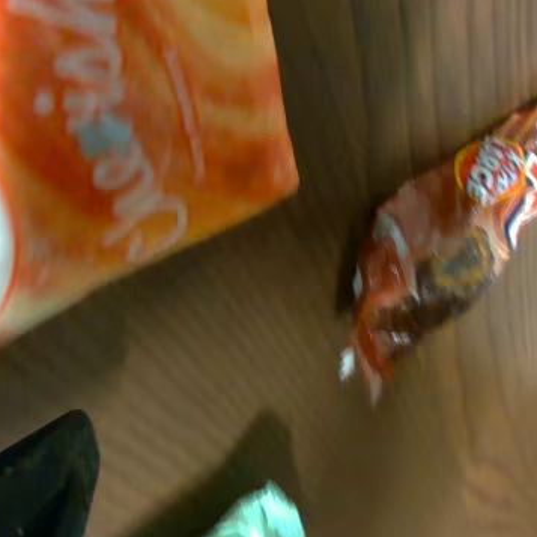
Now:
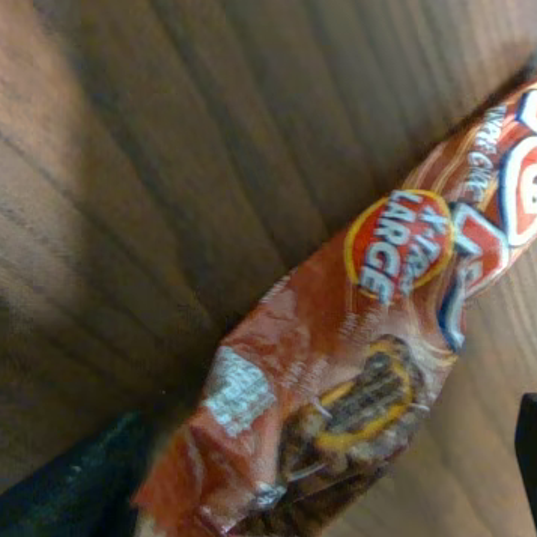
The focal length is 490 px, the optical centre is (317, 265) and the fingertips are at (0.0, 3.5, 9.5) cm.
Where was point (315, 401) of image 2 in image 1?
[437, 254]
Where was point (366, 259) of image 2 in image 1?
[471, 176]
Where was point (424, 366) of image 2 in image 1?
[495, 253]
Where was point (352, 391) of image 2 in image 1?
[458, 254]
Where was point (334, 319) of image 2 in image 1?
[446, 210]
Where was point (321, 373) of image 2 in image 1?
[437, 241]
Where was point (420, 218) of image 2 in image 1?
[506, 157]
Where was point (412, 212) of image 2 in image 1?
[501, 152]
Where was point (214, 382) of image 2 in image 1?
[378, 227]
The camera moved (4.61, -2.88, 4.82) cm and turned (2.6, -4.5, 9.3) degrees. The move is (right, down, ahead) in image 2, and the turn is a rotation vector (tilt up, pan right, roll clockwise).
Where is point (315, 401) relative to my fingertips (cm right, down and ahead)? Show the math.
Same point in image 1: (437, 254)
Lens distortion: small
With the camera's turn undone = (437, 254) rotated by (-2.6, 4.5, -9.3) degrees = (477, 253)
Parallax in x = 477 - 315 = 162 px
Pixels from centre = 477 - 317 = 160 px
Depth = (focal length · move right - pixels from centre · move ahead) / parallax = (490 · 4.61 - 160 · 4.82) / 162 = (2258.9 - 771.2) / 162 = 1487.7 / 162 = 9.2 cm
Right of the camera = (x - centre x) · depth / focal length = (315 - 317) · 9.2 / 490 = 0.0 cm
Down from the camera = (y - centre y) · depth / focal length = (401 - 265) · 9.2 / 490 = 2.6 cm
From the fingertips = (right, down, depth) - fingertips = (0.0, 2.6, 9.2) - (0.0, 3.5, 9.5) = (0.0, -0.9, -0.3) cm
Between the fingers? yes
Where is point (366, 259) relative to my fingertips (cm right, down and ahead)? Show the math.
Same point in image 1: (471, 176)
Lens distortion: small
With the camera's turn undone = (471, 176) rotated by (-2.6, 4.5, -9.3) degrees = (498, 169)
Parallax in x = 498 - 366 = 132 px
Pixels from centre = 498 - 317 = 181 px
Depth = (focal length · move right - pixels from centre · move ahead) / parallax = (490 · 4.61 - 181 · 4.82) / 132 = (2258.9 - 872.42) / 132 = 1386.48 / 132 = 10.5 cm
Right of the camera = (x - centre x) · depth / focal length = (366 - 317) · 10.5 / 490 = 1.1 cm
Down from the camera = (y - centre y) · depth / focal length = (259 - 265) · 10.5 / 490 = -0.1 cm
From the fingertips = (right, down, depth) - fingertips = (1.1, -0.1, 10.5) - (0.0, 3.5, 9.5) = (1.1, -3.6, 1.0) cm
Between the fingers? no
